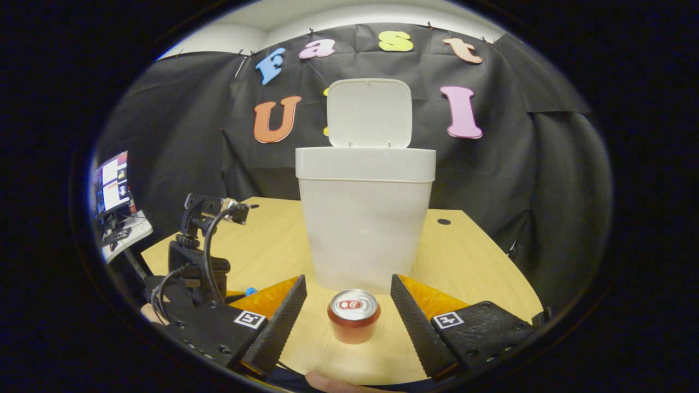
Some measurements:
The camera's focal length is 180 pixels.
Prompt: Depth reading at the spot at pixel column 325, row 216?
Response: 24.1 cm

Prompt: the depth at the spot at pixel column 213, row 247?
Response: 39.8 cm

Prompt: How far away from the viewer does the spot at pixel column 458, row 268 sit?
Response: 33.5 cm

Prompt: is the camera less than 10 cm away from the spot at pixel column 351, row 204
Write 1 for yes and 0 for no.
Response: 0

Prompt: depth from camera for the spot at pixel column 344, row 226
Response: 24.1 cm

